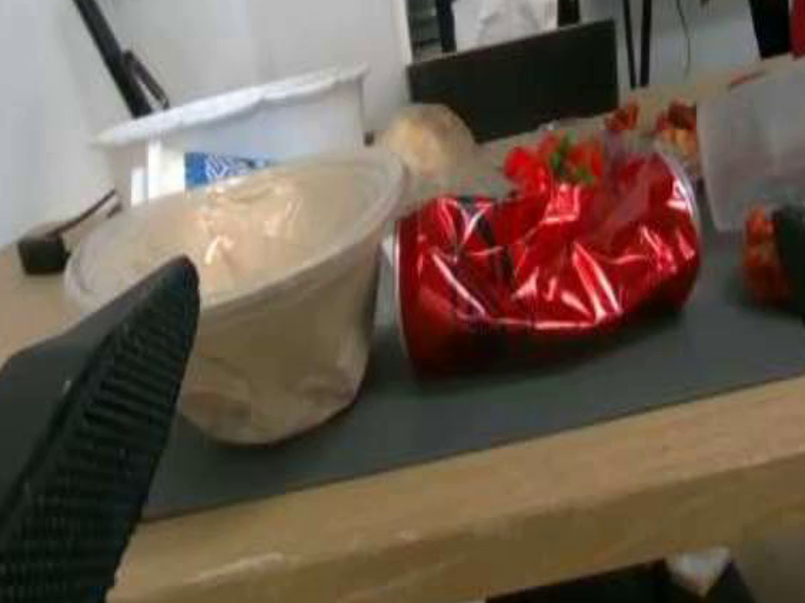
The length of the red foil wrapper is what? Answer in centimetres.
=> 12.8 cm.
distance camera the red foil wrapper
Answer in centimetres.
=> 30.9 cm.
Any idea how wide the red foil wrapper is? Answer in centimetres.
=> 6.3 cm.
